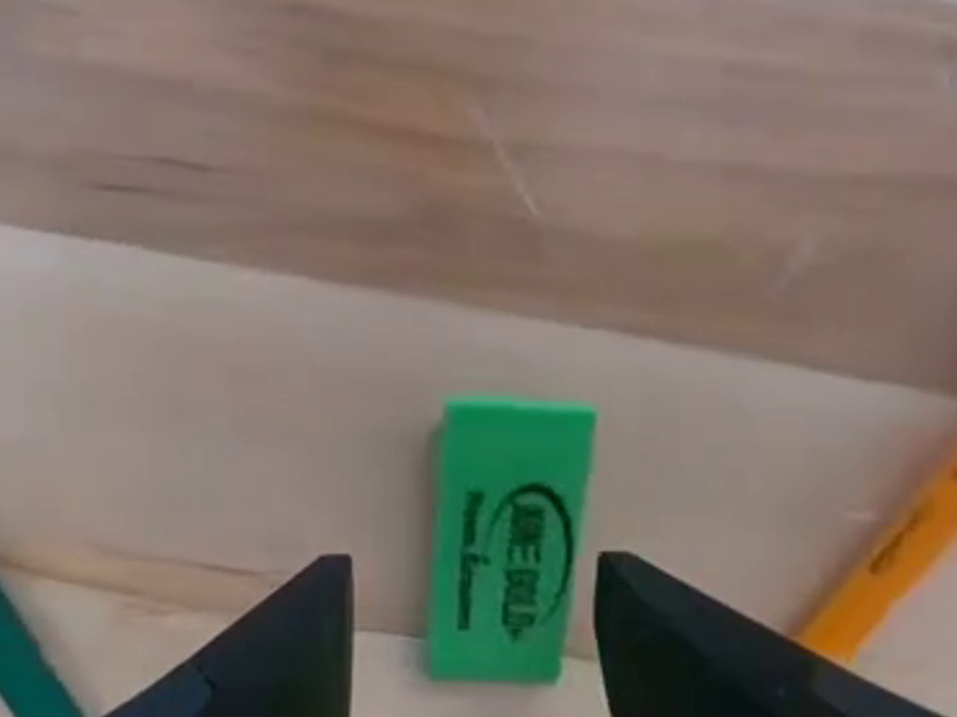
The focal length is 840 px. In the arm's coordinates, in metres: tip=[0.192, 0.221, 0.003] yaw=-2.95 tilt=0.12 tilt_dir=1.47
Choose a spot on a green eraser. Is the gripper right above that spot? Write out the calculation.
Green eraser: pixel (508, 539)
Where the gripper would land: (484, 551)
Offset right in the image ~ 0.004 m
Offset up in the image ~ 0.002 m
Image right, in the arm's axes = (cos(yaw), sin(yaw)) = (cos(-2.95), sin(-2.95)) = (-0.982, -0.190)
Image up, in the arm's axes = (-sin(yaw), cos(yaw)) = (0.190, -0.982)
Move = offset right * image right + offset up * image up = 0.004 * (-0.982, -0.190) + 0.002 * (0.190, -0.982) = (-0.004, -0.003) m
New position = tip + move = (0.192, 0.221) + (-0.004, -0.003) = (0.188, 0.218) m
Distance to move = sqrt((-0.004)**2 + (-0.003)**2) = 0.005 m
Lined up (within 0.02 m)? 0.005 < 0.02, so yes
